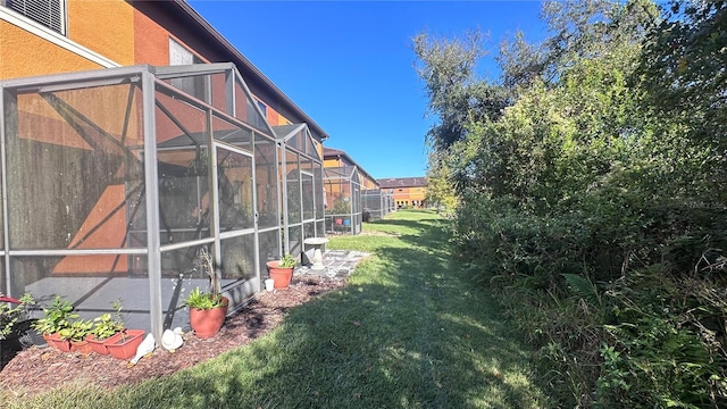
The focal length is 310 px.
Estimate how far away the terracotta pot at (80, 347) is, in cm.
309.4
